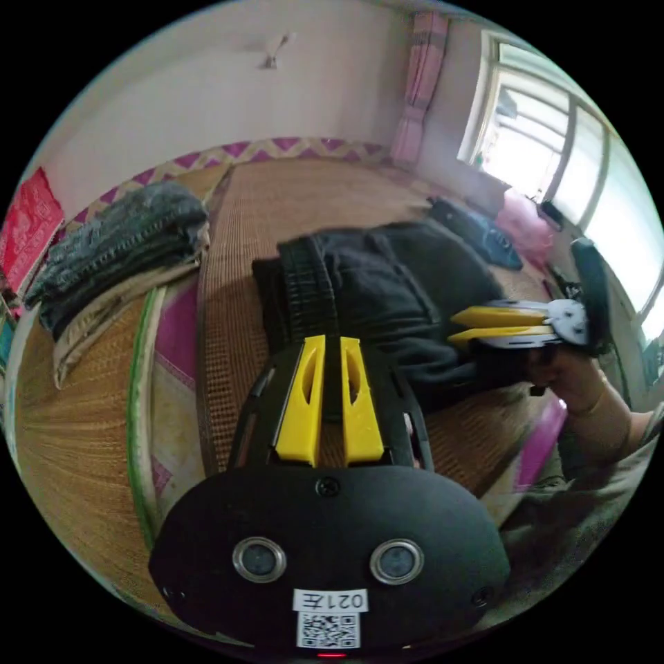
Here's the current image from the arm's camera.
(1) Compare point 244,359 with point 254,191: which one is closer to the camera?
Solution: Point 244,359
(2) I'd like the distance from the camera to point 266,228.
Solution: 36 centimetres
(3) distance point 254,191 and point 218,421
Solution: 71 centimetres
